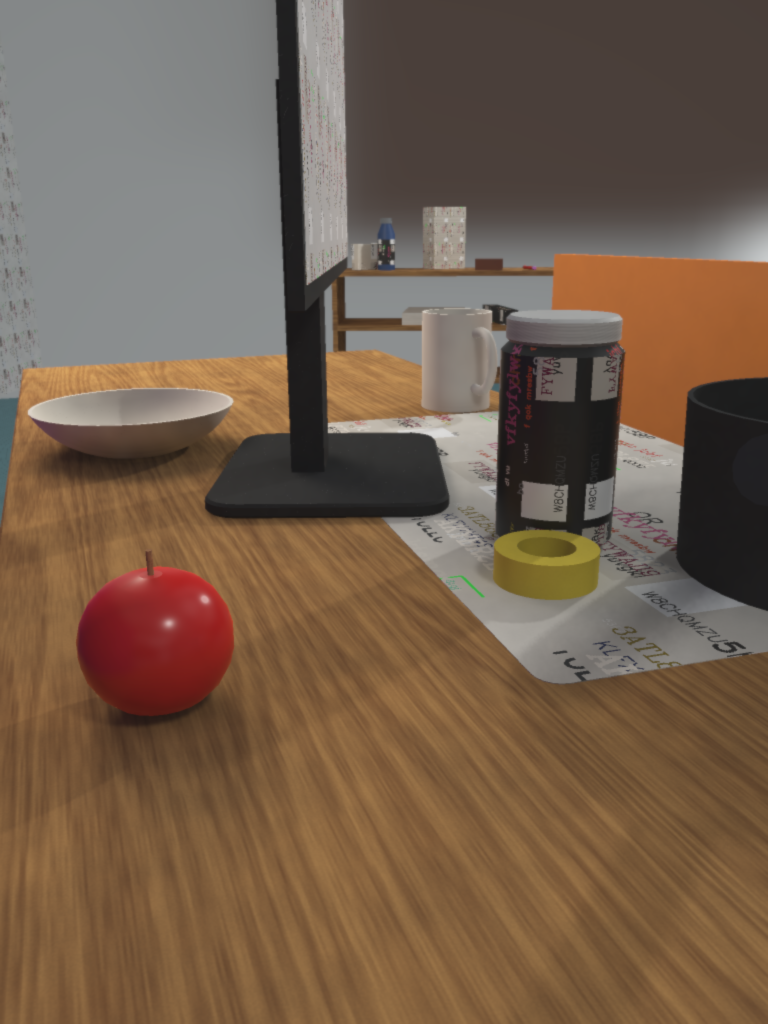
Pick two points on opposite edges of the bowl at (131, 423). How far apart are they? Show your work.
True size ≈ 14.7 cm
Edges: (41, 428), (223, 418)
Size in the image = sqrt((223 - 41)^2 + (428 - 418)^2) = 182 px
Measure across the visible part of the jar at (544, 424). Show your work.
True size ≈ 6.9 cm
Edges: (498, 421), (618, 430)
Size in the image = sqrt((618 - 498)^2 + (430 - 421)^2) = 120 px
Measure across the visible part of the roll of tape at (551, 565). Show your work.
True size ≈ 5.5 cm
Edges: (493, 565), (598, 565)
Size in the image = 598 - 493 = 105 px
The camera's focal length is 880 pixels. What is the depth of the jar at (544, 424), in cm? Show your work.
Distance = focal length * true size / size in the image = 880 * 6.9 / 120 = 50.6 cm
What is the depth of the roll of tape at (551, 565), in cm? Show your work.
Distance = focal length * true size / size in the image = 880 * 5.5 / 105 = 46.1 cm
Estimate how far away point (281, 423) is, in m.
0.882
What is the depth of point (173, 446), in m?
0.739
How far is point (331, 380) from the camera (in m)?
1.134
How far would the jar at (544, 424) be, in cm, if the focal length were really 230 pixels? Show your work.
Distance = focal length * true size / size in the image = 230 * 6.9 / 120 = 13.2 cm
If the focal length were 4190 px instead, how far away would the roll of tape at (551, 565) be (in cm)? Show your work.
Distance = focal length * true size / size in the image = 4190 * 5.5 / 105 = 219.5 cm
